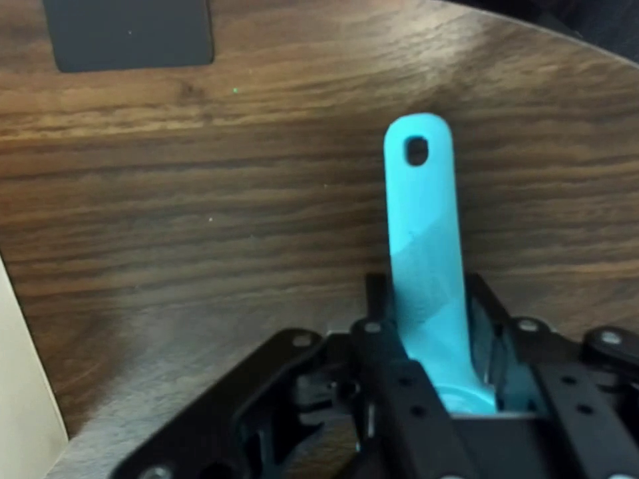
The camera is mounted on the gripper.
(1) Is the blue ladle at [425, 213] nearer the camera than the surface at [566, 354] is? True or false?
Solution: false
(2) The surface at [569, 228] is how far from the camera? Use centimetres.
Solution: 16.7cm, roughly.
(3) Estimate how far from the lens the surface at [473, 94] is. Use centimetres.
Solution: It's roughly 15.6cm from the lens.
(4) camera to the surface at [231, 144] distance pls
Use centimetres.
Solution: Around 16.4cm.
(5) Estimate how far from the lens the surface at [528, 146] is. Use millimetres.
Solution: Close to 160mm.
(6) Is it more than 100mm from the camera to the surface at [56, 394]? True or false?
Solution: true
